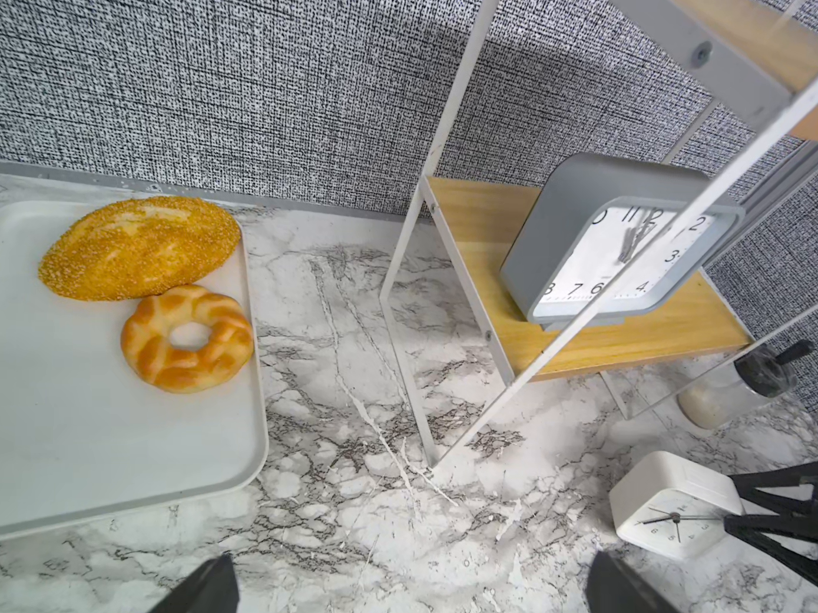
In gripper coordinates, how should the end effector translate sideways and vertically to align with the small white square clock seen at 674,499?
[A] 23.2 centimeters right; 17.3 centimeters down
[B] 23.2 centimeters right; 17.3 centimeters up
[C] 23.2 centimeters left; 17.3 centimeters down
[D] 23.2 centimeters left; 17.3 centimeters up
A
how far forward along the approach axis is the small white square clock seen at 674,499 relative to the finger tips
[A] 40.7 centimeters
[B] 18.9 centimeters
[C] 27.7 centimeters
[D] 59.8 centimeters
B
